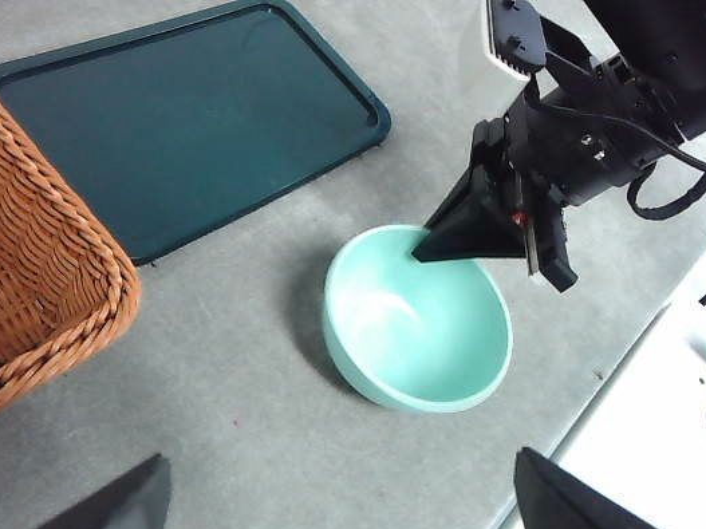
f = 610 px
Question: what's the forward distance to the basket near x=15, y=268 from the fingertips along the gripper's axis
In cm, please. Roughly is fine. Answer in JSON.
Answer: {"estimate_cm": 21}

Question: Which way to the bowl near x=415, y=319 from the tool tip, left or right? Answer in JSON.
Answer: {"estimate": "right"}

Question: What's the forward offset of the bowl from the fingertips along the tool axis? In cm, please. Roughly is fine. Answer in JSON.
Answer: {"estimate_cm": 29}

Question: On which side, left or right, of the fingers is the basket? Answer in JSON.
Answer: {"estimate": "left"}

